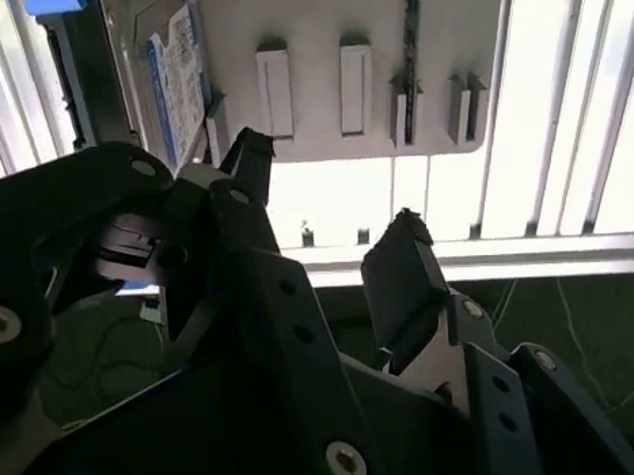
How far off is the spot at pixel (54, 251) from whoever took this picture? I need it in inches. ~3.1 in
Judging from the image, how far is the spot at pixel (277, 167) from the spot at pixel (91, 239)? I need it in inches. ~10.6 in
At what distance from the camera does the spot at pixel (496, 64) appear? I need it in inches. ~12.8 in
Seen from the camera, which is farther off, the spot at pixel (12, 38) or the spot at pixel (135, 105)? The spot at pixel (12, 38)
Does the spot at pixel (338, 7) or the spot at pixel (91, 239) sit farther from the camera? The spot at pixel (338, 7)
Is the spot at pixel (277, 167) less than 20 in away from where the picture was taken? Yes
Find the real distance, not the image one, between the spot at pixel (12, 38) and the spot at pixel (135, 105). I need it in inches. ~7.4 in
